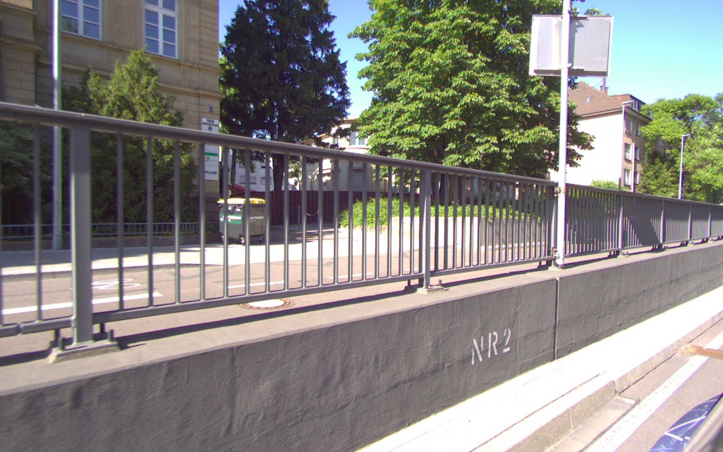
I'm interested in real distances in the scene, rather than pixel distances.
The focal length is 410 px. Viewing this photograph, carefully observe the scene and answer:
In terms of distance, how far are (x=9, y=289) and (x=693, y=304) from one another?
37.0 ft

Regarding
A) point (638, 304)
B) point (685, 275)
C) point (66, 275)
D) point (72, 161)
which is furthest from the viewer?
point (72, 161)

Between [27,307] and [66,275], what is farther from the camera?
[66,275]

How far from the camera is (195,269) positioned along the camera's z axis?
7.75 metres

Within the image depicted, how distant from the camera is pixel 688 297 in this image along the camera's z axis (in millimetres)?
8194

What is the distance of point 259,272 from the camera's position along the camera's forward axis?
775cm

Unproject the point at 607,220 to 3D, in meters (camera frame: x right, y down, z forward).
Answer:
(3.49, -0.07, 6.06)

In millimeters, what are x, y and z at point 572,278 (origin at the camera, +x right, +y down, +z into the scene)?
(2234, 541, 4494)

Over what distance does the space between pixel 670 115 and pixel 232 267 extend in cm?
5552

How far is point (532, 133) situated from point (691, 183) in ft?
144

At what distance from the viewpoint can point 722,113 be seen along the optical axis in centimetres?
4663

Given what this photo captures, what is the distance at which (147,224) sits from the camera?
10925mm

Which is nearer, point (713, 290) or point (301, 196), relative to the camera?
point (713, 290)

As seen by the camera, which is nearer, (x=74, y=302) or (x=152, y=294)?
(x=74, y=302)

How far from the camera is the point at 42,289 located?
569 cm

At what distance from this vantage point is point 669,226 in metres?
8.50

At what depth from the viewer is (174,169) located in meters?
11.6

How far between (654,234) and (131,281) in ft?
29.8

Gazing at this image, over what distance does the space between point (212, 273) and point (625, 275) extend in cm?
642

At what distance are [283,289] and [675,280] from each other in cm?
681

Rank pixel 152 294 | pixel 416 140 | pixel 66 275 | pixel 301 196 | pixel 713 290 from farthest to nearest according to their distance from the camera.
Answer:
pixel 301 196 > pixel 416 140 > pixel 713 290 > pixel 66 275 > pixel 152 294

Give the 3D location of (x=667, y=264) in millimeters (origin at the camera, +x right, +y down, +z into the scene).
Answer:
(5017, 607, 7015)

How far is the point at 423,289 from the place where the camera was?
6.59 metres
